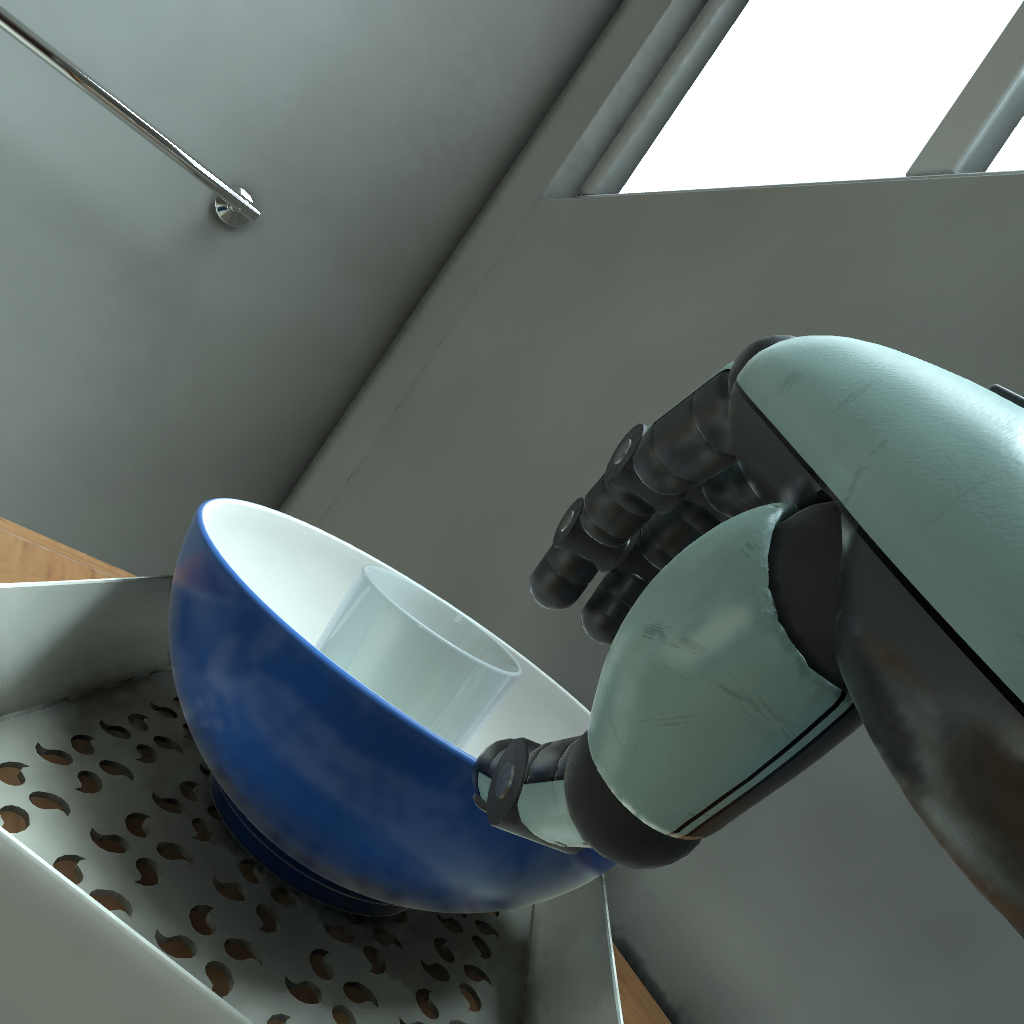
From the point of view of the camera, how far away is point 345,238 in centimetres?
101.7

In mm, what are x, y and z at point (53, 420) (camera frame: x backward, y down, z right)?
(-928, -111, -558)

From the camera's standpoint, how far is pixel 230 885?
25.4 cm

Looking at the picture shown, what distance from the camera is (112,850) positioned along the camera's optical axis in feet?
0.775

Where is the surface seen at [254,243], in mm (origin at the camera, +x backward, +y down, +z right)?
(-968, -341, -327)

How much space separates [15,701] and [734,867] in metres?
0.328

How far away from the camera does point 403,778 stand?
0.212m

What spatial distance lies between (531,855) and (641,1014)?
0.588ft

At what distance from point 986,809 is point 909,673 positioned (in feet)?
0.039

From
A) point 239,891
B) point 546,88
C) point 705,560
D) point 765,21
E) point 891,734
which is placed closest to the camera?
point 891,734

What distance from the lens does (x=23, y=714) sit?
266mm

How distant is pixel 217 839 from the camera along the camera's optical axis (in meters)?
0.269

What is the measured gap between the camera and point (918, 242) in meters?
0.494

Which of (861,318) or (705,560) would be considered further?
(861,318)

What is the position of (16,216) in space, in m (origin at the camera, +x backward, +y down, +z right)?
(-0.849, -0.329, -0.552)

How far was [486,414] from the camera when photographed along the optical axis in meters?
0.793

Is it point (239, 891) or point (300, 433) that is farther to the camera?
point (300, 433)

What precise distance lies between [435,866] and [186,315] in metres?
0.900

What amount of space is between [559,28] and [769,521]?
118.0cm

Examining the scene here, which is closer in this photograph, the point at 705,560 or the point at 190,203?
the point at 705,560

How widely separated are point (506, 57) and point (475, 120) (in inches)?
3.65

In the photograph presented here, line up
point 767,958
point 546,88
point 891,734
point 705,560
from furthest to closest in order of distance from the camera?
point 546,88 > point 767,958 > point 705,560 > point 891,734

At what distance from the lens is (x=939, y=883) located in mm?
320
